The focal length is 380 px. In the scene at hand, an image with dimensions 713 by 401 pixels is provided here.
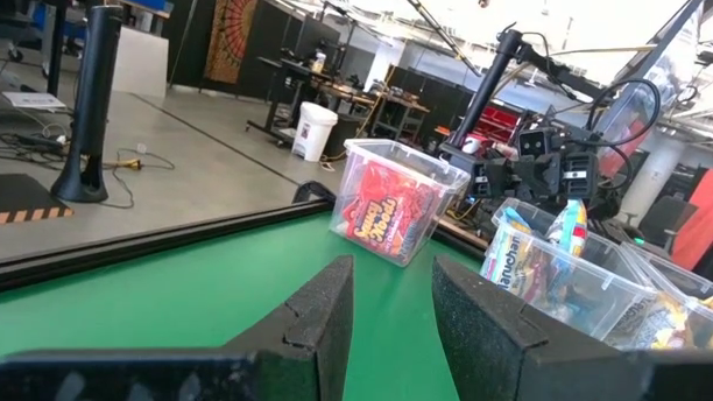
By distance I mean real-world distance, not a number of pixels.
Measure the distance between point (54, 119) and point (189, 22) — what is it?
212.8 cm

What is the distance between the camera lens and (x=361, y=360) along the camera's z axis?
1.172 ft

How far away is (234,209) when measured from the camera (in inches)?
101.56

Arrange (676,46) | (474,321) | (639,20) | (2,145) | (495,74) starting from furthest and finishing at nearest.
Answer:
(639,20) > (2,145) > (495,74) > (676,46) > (474,321)

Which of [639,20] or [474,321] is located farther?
[639,20]

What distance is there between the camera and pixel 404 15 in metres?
5.15

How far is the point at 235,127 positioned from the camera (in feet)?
14.68

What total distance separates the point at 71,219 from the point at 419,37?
183.24 inches

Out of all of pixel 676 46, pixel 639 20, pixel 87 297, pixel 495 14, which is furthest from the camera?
pixel 495 14

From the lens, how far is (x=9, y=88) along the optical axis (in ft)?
9.57

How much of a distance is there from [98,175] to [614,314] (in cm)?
246.8

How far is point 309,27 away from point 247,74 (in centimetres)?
154.6

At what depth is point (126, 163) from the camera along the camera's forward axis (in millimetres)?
2579

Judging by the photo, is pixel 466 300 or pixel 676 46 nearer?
pixel 466 300

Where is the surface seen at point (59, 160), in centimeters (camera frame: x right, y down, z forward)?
(-186.0, -25.2, 236.1)

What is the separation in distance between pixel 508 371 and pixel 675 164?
547.9 cm

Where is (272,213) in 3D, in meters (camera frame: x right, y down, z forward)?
(-0.129, 0.021, 0.581)

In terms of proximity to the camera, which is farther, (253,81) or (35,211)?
(253,81)

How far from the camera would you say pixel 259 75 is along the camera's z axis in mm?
5387

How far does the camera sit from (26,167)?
214.6 centimetres

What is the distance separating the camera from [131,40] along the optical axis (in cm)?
379.9

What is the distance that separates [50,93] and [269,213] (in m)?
3.38

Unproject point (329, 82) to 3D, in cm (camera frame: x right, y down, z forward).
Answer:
(-32.2, -140.1, 448.9)
